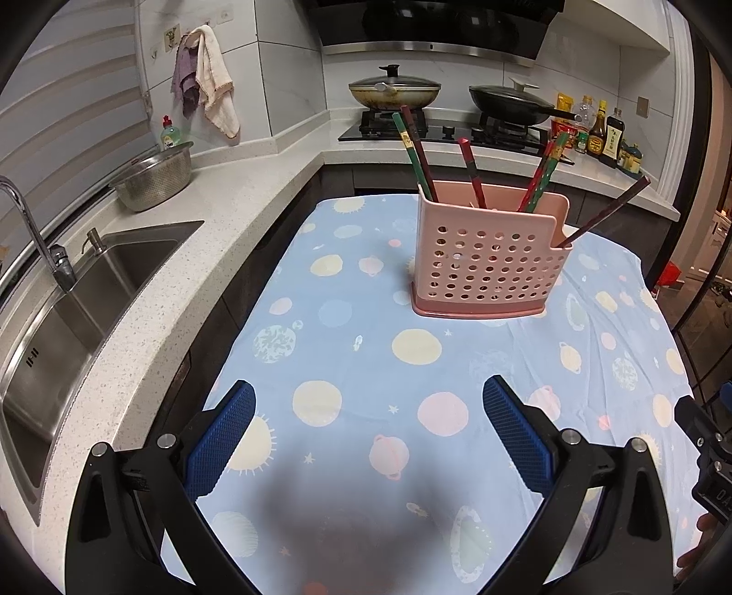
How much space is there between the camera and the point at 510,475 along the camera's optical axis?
0.624 feet

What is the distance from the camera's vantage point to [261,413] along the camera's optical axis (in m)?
0.249

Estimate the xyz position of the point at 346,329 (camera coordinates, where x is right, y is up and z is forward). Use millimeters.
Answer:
(-24, -38, 321)

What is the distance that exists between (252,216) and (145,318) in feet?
0.775

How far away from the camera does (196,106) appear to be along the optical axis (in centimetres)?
57.3

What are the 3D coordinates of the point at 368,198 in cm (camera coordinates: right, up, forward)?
(0.4, 19.3, 53.1)

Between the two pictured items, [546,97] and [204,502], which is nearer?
[204,502]

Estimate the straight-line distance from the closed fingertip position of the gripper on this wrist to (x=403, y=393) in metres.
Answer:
0.148

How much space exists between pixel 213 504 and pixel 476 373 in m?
0.293

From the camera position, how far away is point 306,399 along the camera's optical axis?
0.854ft

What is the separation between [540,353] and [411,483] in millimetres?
206

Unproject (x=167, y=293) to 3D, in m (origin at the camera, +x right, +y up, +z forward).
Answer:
(-0.253, 0.004, 0.294)

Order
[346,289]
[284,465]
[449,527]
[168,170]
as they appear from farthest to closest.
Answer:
[168,170] > [346,289] > [284,465] > [449,527]

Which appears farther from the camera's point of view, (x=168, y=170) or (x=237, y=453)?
(x=168, y=170)

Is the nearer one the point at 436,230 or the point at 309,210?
the point at 436,230

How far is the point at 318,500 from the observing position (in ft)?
0.621

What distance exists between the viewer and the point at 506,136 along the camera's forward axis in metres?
0.766

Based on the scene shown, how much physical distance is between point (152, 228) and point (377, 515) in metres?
0.623

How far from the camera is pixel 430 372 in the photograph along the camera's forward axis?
0.275m

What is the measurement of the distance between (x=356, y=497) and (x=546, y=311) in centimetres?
32.0

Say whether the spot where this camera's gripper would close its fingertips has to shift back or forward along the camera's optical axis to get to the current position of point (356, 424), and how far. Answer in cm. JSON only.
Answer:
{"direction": "forward", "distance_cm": 11.0}

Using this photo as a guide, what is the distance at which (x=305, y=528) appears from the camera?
0.557ft

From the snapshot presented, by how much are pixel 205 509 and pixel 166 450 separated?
0.693 ft

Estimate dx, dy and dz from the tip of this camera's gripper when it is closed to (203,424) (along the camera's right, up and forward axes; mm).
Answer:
(-54, -8, -55)

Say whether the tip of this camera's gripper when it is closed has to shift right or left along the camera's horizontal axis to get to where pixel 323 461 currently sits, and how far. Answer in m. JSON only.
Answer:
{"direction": "left", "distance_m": 0.038}

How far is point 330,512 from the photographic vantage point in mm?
181

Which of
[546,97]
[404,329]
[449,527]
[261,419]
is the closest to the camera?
[449,527]
